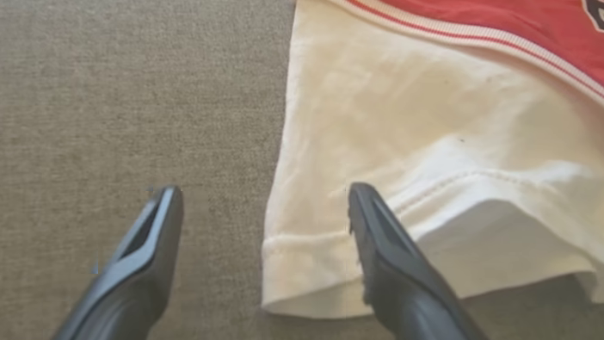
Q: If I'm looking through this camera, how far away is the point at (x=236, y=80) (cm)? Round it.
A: 14
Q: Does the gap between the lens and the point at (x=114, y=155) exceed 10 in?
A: No
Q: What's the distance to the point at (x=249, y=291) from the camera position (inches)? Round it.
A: 4
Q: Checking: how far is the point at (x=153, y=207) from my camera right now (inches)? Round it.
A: 4
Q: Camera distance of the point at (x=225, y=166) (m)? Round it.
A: 0.13
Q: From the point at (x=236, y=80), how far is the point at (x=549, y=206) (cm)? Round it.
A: 10
